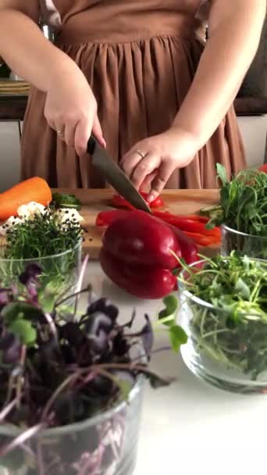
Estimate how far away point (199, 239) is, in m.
0.74
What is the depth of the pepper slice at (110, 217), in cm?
82.7
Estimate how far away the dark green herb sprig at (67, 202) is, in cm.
91.1
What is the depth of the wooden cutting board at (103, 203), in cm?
95.8
